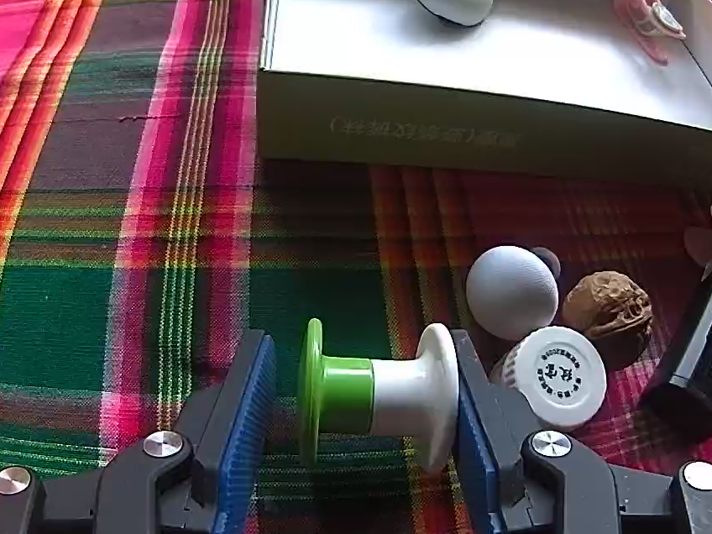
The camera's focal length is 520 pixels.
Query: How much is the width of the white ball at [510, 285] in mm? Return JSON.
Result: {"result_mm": 23}
